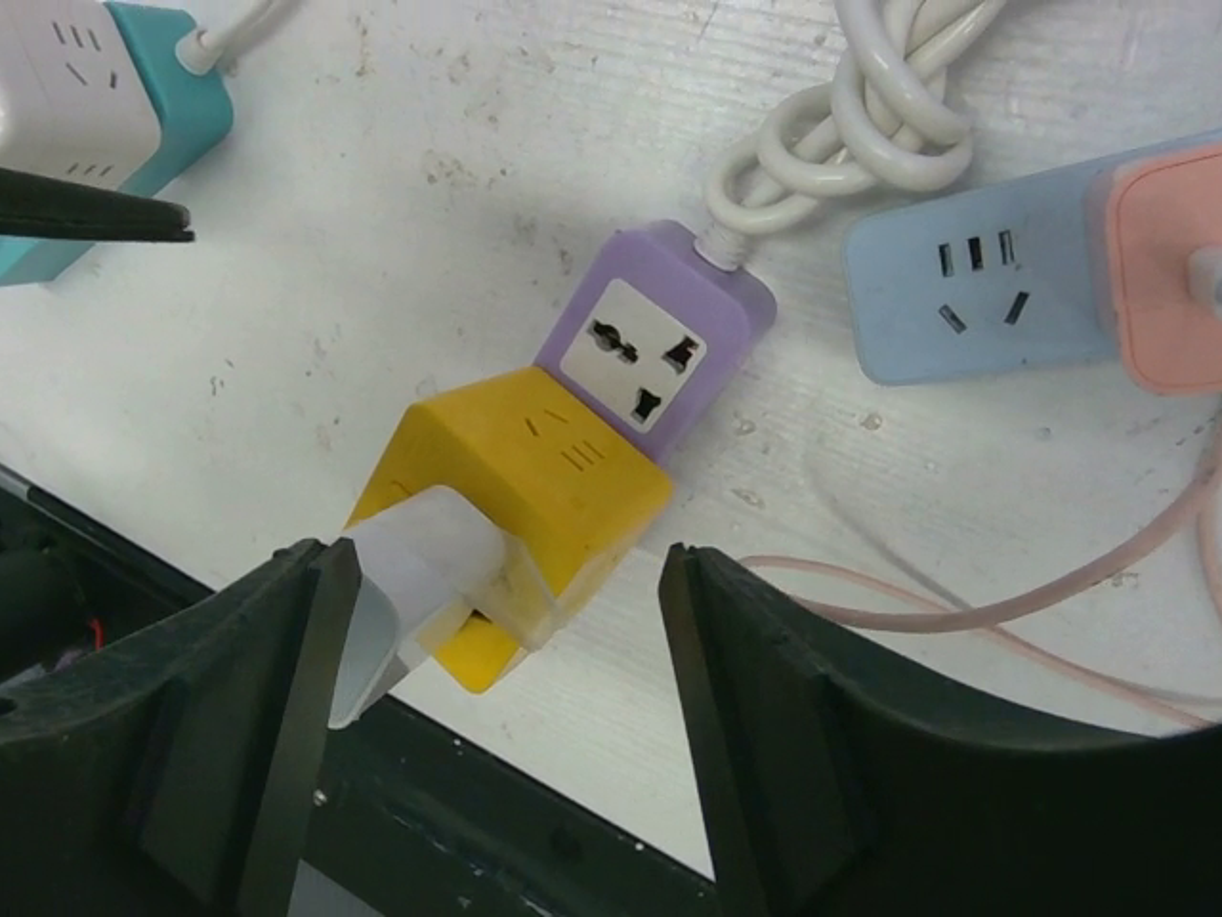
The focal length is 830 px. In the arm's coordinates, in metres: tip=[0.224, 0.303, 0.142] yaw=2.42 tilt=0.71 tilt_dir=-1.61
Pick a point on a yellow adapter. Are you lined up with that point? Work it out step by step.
Yellow adapter: pixel (539, 478)
Going straight down, the gripper lands at: (681, 413)
Gap right in the picture ≈ -0.020 m
Gap up in the picture ≈ -0.007 m
Picture right, in the arm's axes = (cos(yaw), sin(yaw)) = (cos(2.42), sin(2.42)) = (-0.751, 0.661)
Picture up, in the arm's axes = (-sin(yaw), cos(yaw)) = (-0.661, -0.751)
Move = gap right × picture right + gap up × picture up = -0.020 × (-0.751, 0.661) + (-0.007) × (-0.661, -0.751) = (0.020, -0.008) m
Target = tip + move = (0.224, 0.303) + (0.020, -0.008) = (0.244, 0.295) m
Length of the move = √(0.020² + (-0.008)²) = 0.022 m
Lined up (within 0.02 m)? 0.022 ≥ 0.02, so no
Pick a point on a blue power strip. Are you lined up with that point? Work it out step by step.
Blue power strip: pixel (959, 287)
Going straight down, the gripper lands at: (681, 413)
Gap right in the picture ≈ 0.065 m
Gap up in the picture ≈ 0.040 m
Picture right, in the arm's axes = (cos(yaw), sin(yaw)) = (cos(2.42), sin(2.42)) = (-0.751, 0.661)
Picture up, in the arm's axes = (-sin(yaw), cos(yaw)) = (-0.661, -0.751)
Move = gap right × picture right + gap up × picture up = 0.065 × (-0.751, 0.661) + 0.040 × (-0.661, -0.751) = (-0.075, 0.013) m
Target = tip + move = (0.224, 0.303) + (-0.075, 0.013) = (0.149, 0.316) m
Length of the move = √((-0.075)² + 0.013²) = 0.076 m
Lined up (within 0.02 m)? 0.076 ≥ 0.02, so no
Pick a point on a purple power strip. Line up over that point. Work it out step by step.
Purple power strip: pixel (653, 346)
Going straight down, the gripper lands at: (681, 413)
Gap right in the picture ≈ -0.009 m
Gap up in the picture ≈ 0.018 m
Picture right, in the arm's axes = (cos(yaw), sin(yaw)) = (cos(2.42), sin(2.42)) = (-0.751, 0.661)
Picture up, in the arm's axes = (-sin(yaw), cos(yaw)) = (-0.661, -0.751)
Move = gap right × picture right + gap up × picture up = -0.009 × (-0.751, 0.661) + 0.018 × (-0.661, -0.751) = (-0.005, -0.019) m
Target = tip + move = (0.224, 0.303) + (-0.005, -0.019) = (0.219, 0.284) m
Length of the move = √((-0.005)² + (-0.019)²) = 0.01965 m
Lined up already (within 0.02 m)? 0.01965 < 0.02, so yes
